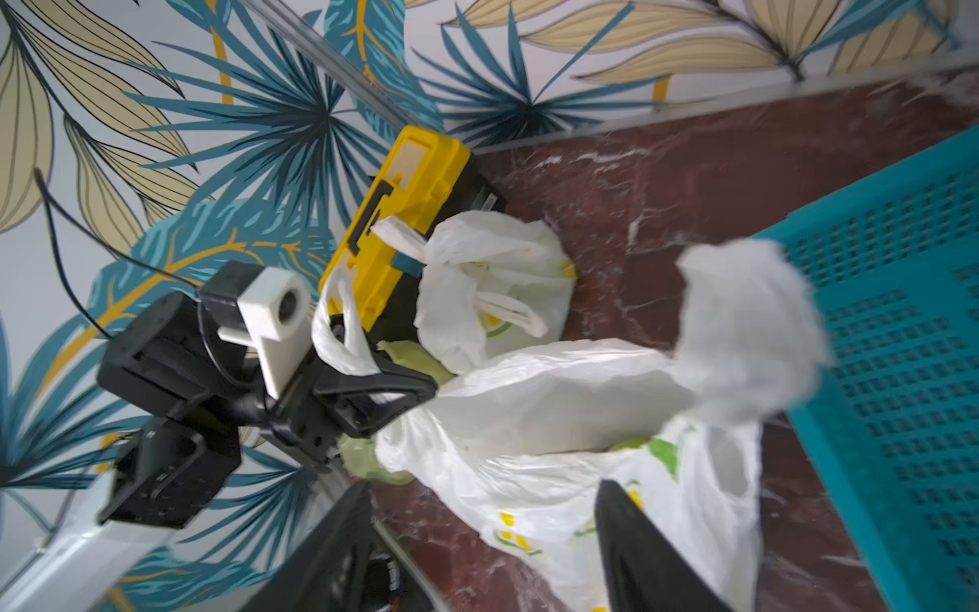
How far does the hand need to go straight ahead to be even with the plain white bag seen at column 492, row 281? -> 34.4cm
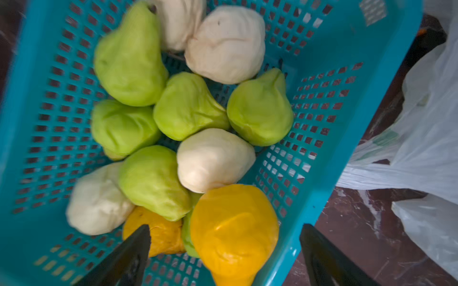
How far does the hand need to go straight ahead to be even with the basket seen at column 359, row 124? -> 4.3cm
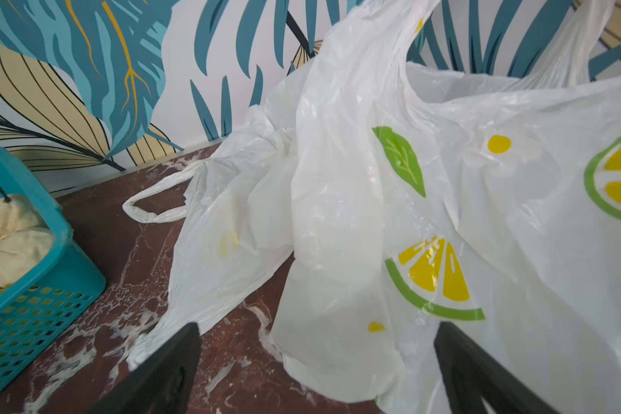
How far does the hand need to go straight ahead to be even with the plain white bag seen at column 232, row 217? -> 9.6cm
